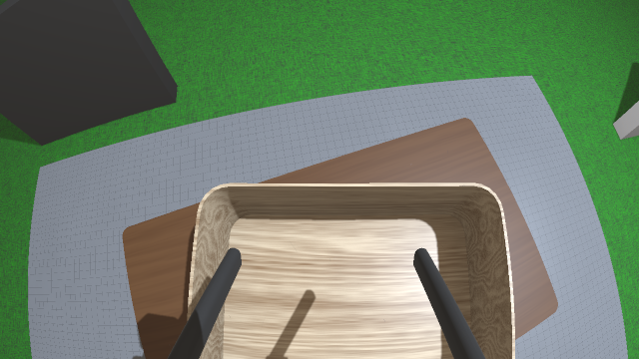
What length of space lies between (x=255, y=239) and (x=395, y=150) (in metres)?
0.18

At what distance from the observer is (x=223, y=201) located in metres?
0.27

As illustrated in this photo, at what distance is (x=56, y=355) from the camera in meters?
0.26

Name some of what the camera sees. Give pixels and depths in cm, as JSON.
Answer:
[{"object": "bin", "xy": [352, 269], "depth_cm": 29.5}]

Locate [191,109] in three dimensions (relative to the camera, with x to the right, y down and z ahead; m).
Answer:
(-0.544, -0.299, 1.239)

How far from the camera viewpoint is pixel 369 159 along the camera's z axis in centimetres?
34.4

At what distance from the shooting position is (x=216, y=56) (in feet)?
4.45

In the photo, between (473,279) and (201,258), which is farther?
(473,279)

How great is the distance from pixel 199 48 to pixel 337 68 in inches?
27.66

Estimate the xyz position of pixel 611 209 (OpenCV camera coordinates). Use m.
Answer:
(1.324, 0.138, 0.989)

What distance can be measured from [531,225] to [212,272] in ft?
1.14

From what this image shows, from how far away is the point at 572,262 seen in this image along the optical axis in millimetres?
285

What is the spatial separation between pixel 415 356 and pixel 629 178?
5.505 ft

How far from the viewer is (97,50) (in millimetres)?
872

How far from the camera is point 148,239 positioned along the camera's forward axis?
1.033ft

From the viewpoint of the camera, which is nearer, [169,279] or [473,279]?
[473,279]

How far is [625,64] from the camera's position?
135.8 centimetres

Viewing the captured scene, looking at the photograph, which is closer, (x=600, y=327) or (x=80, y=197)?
(x=600, y=327)
